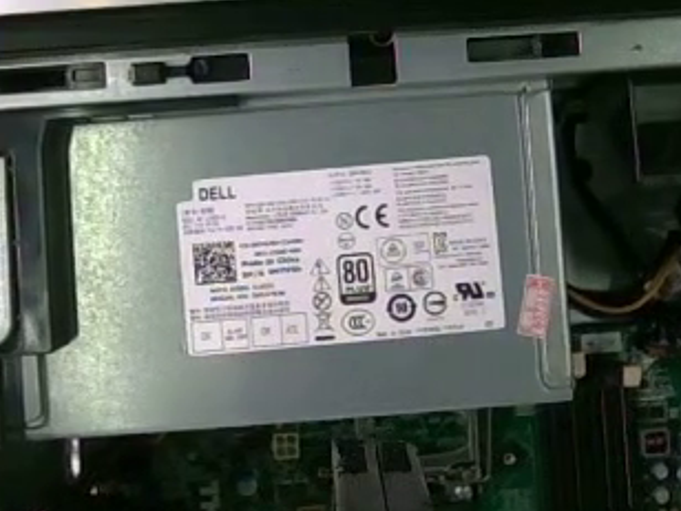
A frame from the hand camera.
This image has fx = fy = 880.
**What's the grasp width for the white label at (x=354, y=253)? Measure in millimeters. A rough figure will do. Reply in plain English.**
The width of the white label at (x=354, y=253) is 42 mm.

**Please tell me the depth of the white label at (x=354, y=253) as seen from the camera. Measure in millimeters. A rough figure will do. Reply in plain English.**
Seen from the camera, the white label at (x=354, y=253) lies at a depth of 213 mm.

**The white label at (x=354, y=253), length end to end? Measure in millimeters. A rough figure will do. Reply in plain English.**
Measured along its longest side, the white label at (x=354, y=253) is about 76 mm.

